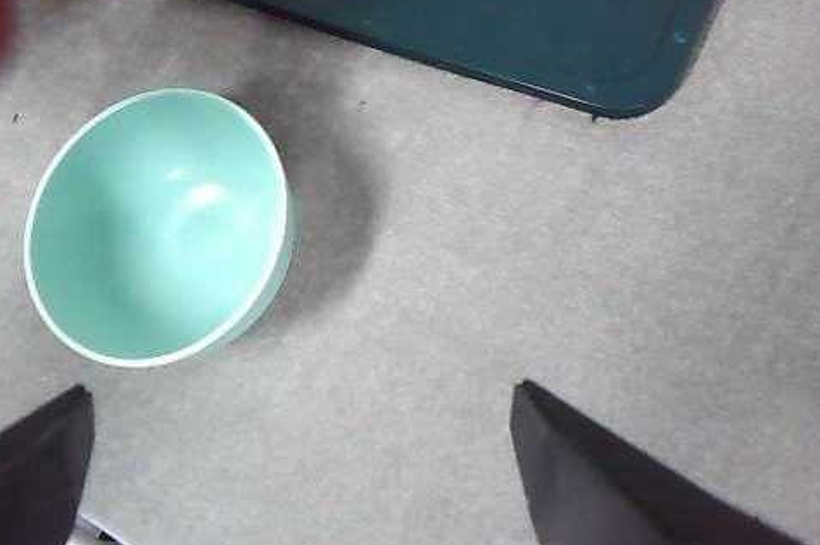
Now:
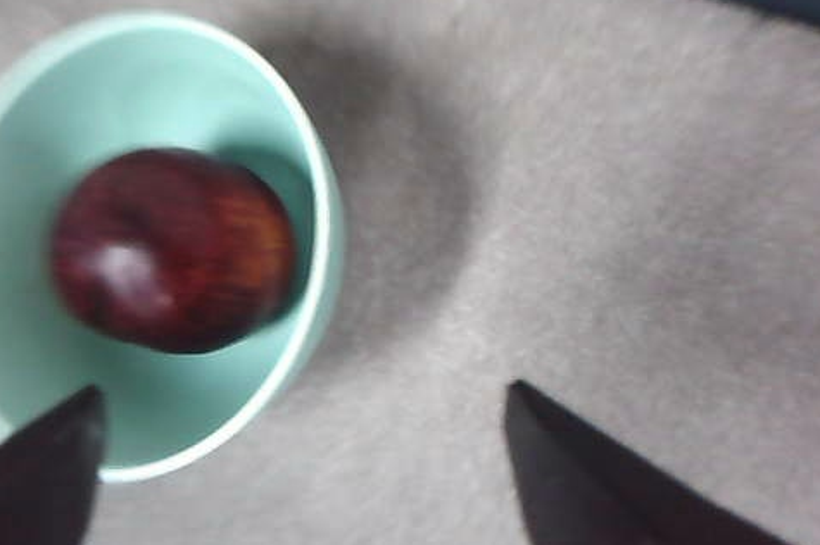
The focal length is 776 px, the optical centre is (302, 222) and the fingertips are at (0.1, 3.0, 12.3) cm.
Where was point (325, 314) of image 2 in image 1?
[278, 278]
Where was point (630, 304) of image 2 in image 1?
[468, 268]
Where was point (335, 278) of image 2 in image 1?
[286, 258]
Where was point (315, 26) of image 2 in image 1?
[272, 105]
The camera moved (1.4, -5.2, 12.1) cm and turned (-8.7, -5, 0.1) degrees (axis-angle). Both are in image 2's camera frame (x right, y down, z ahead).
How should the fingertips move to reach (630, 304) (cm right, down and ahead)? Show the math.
In image 1: (468, 268)
Lens distortion: small
With the camera's turn undone = (468, 268) rotated by (8.7, 5, -0.1) degrees = (541, 149)
Parallax in y = 149 − 304 = -155 px
Pixels from centre = 149 − 222 = -73 px
Depth = (focal length × move down − pixels from centre × move ahead) / parallax = (776 × (-5.2) − (-73) × 12.1) / (-155) = (-4035.2 − (-883.3)) / (-155) = -3151.9 / (-155) = 20.3 cm
Right of the camera = (x − centre x) × depth / focal length = (630 − 302) × 20.3 / 776 = 8.6 cm
Down from the camera = (y − centre y) × depth / focal length = (304 − 222) × 20.3 / 776 = 2.1 cm
Offset = (right, down, depth) − fingertips = (8.6, 2.1, 20.3) − (0.1, 3.0, 12.3) = (8.5, -0.9, 8.0) cm
Between the fingers? no
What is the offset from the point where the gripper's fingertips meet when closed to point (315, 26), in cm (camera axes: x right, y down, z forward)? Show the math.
In image 1: (272, 105)
Lens distortion: small
With the camera's turn undone = (272, 105) rotated by (8.7, 5, -0.1) degrees = (340, -19)
Parallax in y = -19 − 26 = -45 px
Pixels from centre = -19 − 222 = -241 px
Depth = (focal length × move down − pixels from centre × move ahead) / parallax = (776 × (-5.2) − (-241) × 12.1) / (-45) = (-4035.2 − (-2916.1)) / (-45) = -1119.1 / (-45) = 24.9 cm
Right of the camera = (x − centre x) × depth / focal length = (315 − 302) × 24.9 / 776 = 0.4 cm
Down from the camera = (y − centre y) × depth / focal length = (26 − 222) × 24.9 / 776 = -6.3 cm
Offset = (right, down, depth) − fingertips = (0.4, -6.3, 24.9) − (0.1, 3.0, 12.3) = (0.3, -9.3, 12.6) cm
Between the fingers? no
